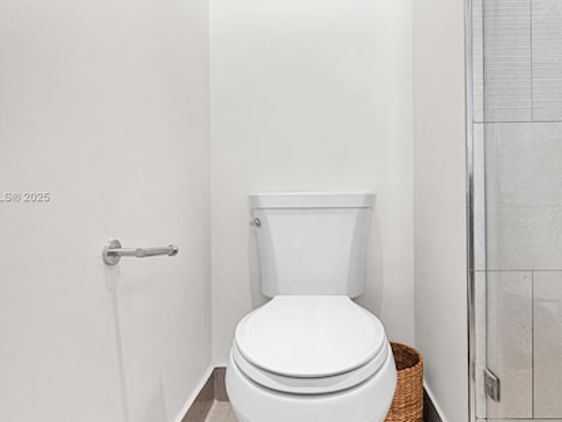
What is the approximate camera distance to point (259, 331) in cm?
108

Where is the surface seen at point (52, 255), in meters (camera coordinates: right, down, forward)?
(-0.36, 0.07, 0.75)

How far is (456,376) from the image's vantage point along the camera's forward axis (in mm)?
1151

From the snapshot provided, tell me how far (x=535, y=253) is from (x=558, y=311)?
125mm

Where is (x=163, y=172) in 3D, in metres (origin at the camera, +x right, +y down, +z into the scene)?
(-0.30, -0.10, 1.21)

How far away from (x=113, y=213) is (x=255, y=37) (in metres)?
0.97

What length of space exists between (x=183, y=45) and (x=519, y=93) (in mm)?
938

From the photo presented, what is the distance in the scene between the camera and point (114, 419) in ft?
3.00

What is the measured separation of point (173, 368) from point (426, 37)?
1.25 m

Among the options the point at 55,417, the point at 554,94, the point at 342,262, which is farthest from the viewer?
the point at 342,262

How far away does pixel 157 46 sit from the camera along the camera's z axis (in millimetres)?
1157

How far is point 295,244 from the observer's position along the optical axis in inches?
58.2

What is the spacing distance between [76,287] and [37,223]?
146 millimetres

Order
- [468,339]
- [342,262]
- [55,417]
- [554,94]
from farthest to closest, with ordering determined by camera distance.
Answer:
[342,262] > [468,339] > [554,94] > [55,417]

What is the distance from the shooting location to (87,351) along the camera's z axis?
83 cm

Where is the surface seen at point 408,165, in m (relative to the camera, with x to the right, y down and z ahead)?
(0.46, -0.16, 1.59)

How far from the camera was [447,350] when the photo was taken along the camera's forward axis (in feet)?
4.03

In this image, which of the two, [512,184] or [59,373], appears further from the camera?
[512,184]

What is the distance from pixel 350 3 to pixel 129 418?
145 centimetres

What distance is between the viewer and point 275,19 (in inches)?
63.9

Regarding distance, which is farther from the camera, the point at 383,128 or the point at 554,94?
the point at 383,128

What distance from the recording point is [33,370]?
2.31 feet

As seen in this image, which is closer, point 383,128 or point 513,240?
point 513,240
